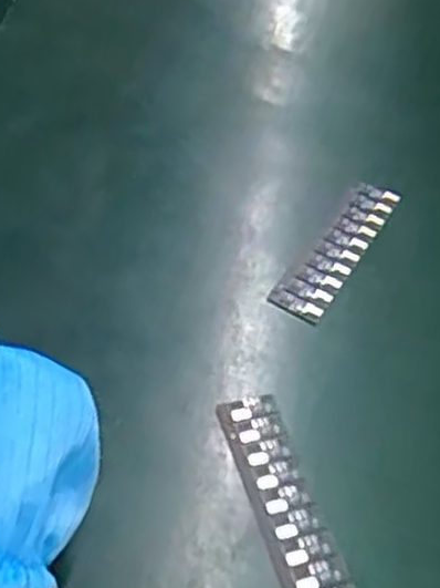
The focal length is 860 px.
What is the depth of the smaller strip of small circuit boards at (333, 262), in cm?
40.6
